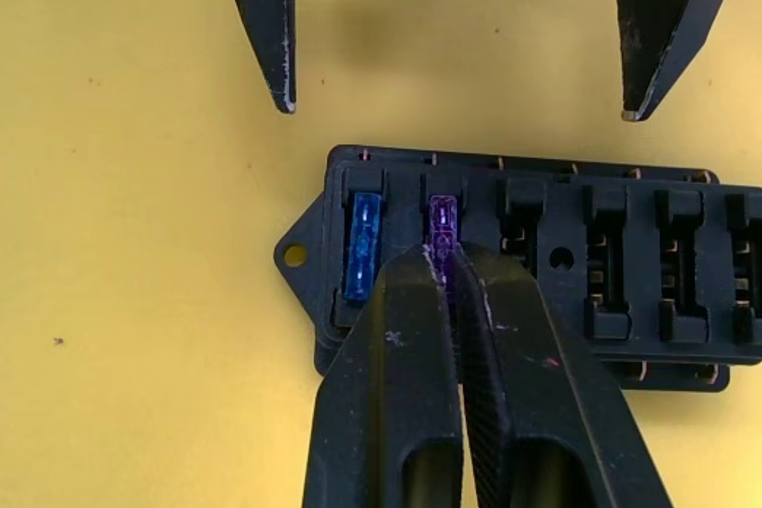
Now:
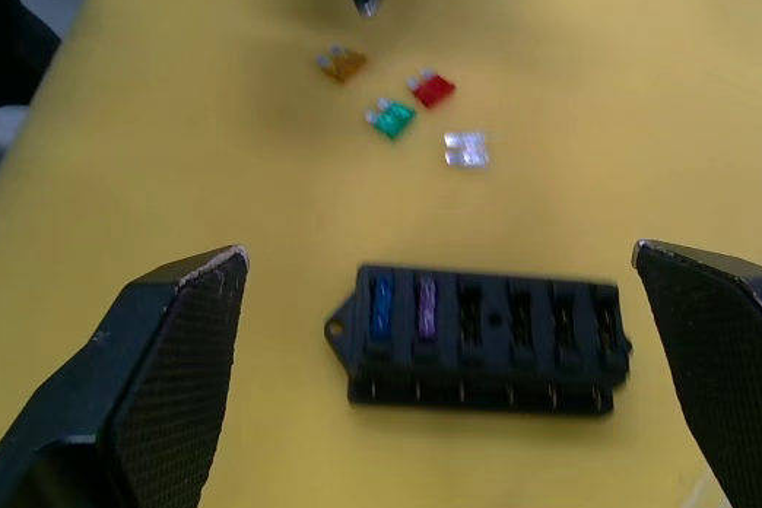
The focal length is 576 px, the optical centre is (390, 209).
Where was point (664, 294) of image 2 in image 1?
on the gripper
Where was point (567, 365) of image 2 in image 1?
[683, 338]
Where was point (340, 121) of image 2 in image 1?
out of view
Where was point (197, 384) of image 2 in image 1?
on the gripper
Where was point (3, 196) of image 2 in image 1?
out of view
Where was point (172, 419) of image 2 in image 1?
on the gripper
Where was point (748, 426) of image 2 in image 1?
on the gripper
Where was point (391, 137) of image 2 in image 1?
out of view
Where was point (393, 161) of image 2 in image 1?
out of view
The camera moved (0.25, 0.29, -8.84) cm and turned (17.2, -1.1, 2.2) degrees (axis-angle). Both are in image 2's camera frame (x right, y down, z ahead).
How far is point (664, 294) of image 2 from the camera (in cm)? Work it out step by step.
Same point in image 1: it moves with the camera, so can't triangulate
Estimated depth ≈ 9.6 cm
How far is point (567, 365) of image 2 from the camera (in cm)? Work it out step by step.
Same point in image 1: (683, 338)
Lens distortion: small
Without the rotation = (683, 338) rotated by (-17.2, 1.1, -2.2) degrees = (743, 528)
Shift in x = 743 - 567 = 176 px
Pixels from centre = 743 - 390 = 353 px
Depth = (focal length × move right - pixels from centre × move ahead) / shift = (576 × 0.25 - 353 × (-8.84)) / 176 = (144 - (-3120.52)) / 176 = 3264.52 / 176 = 18.5 cm
